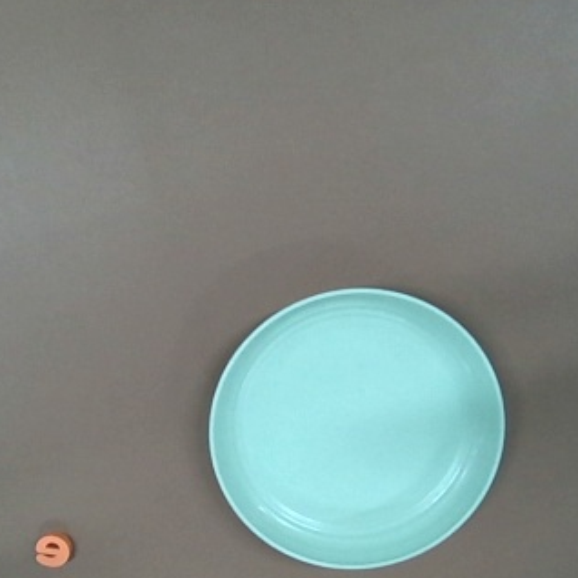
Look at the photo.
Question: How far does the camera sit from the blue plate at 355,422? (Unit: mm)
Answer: 495 mm

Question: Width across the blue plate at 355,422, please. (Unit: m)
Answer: 0.200 m

